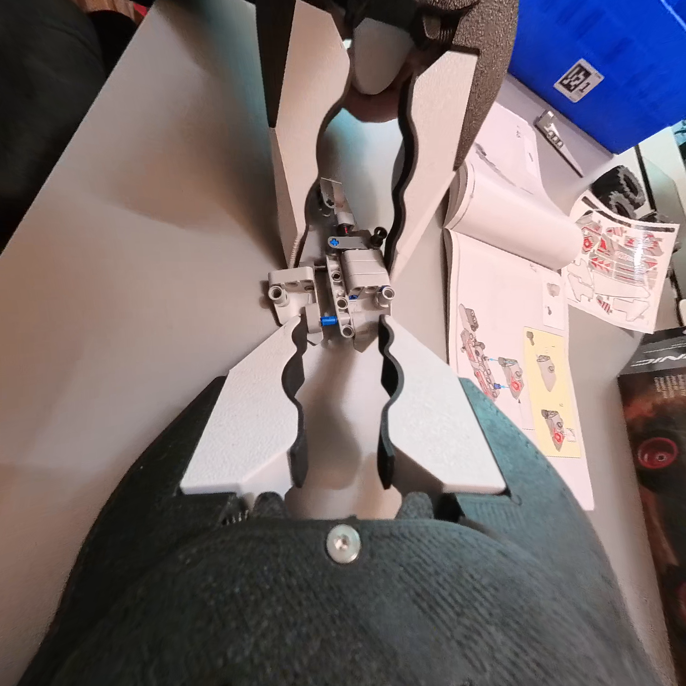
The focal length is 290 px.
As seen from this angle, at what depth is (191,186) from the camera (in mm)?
153

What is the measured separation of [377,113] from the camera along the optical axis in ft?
0.54

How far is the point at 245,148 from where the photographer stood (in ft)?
0.56

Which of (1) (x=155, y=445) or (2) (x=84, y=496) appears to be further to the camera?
(2) (x=84, y=496)

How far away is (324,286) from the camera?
16.2cm

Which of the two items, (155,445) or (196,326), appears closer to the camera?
(155,445)

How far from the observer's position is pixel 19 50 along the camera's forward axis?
0.472 ft

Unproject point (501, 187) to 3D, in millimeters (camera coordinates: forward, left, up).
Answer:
(225, -124, 122)

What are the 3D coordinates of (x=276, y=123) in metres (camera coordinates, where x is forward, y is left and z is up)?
(0.122, 0.028, 0.093)

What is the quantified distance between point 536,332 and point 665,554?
18.8cm

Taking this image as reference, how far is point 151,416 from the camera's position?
120 mm

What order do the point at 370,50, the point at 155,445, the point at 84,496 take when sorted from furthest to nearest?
the point at 370,50, the point at 84,496, the point at 155,445

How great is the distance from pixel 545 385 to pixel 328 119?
0.23 meters

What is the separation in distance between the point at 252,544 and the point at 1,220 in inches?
7.04

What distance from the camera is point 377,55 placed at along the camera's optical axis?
0.442ft

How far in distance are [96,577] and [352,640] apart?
44mm

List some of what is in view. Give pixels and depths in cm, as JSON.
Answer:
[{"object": "assembly", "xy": [363, 274], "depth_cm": 15.3}, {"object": "connector", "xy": [293, 287], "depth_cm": 15.0}, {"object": "sticker sheet", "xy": [623, 267], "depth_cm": 29.1}, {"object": "dark set box", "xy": [660, 427], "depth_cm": 23.2}, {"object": "blue box", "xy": [593, 55], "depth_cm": 30.8}]

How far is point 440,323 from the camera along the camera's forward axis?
0.20 m
